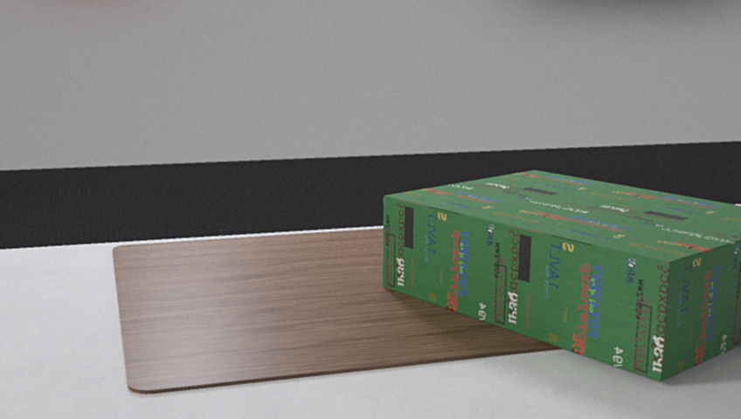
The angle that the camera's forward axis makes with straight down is 78°.
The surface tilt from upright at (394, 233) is 0°.
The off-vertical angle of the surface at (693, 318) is 0°.
